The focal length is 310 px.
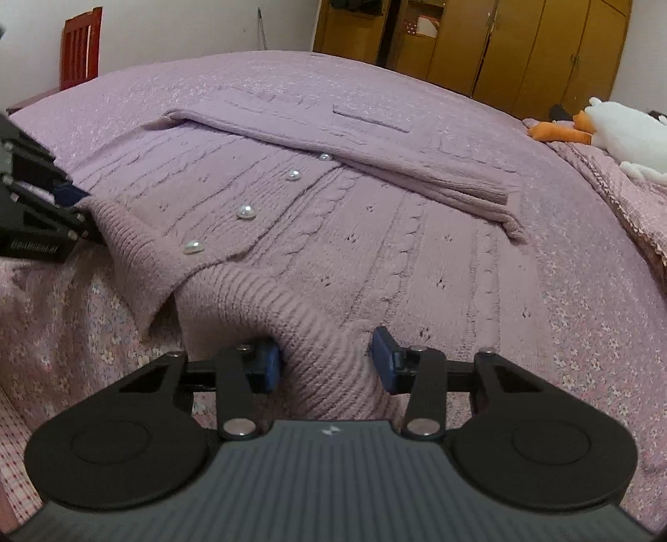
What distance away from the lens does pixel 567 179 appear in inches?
21.76

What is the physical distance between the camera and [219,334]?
11.6 cm

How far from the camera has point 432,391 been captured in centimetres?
7.1

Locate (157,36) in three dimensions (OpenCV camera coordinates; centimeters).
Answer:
(-141.9, -184.7, 164.3)

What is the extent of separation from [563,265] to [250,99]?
50.9 centimetres

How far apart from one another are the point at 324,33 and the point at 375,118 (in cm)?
407.8

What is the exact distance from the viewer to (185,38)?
189.2cm

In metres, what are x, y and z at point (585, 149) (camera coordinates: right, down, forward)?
(0.860, -0.413, 0.761)

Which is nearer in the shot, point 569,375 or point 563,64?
point 569,375

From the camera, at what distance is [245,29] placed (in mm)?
2421

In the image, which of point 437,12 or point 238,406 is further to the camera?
point 437,12

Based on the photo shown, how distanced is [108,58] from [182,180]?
2366 mm

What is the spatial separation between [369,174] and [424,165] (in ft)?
0.263

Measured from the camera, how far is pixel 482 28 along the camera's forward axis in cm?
204.8

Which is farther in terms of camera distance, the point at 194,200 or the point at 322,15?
the point at 322,15

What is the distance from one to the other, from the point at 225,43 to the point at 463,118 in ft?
9.149

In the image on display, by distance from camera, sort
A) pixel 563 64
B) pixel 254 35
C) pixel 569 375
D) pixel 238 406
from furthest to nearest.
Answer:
1. pixel 254 35
2. pixel 563 64
3. pixel 569 375
4. pixel 238 406

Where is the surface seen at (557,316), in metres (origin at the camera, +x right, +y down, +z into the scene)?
(0.198, 0.043, 0.226)

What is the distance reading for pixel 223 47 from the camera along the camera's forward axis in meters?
2.321

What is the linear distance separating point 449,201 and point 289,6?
3.932m

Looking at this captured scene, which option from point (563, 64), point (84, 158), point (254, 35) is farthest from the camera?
point (254, 35)

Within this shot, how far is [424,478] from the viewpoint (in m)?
0.043

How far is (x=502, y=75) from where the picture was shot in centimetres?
224.8
